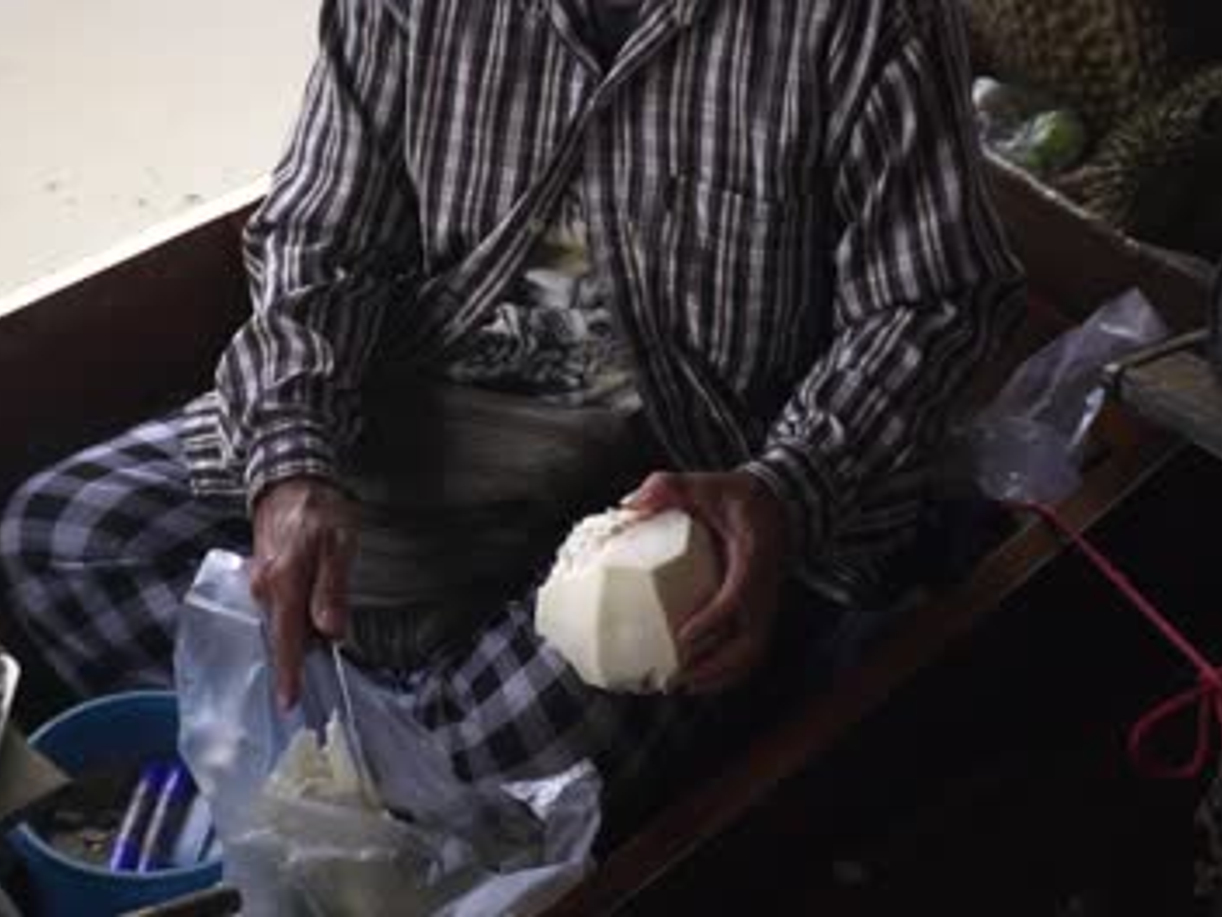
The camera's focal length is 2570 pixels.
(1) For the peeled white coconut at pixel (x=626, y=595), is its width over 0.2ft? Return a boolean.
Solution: True
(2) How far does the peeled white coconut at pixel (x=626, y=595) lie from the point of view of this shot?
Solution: Approximately 5.9ft
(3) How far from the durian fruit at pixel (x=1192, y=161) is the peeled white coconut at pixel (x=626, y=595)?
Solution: Approximately 3.0ft
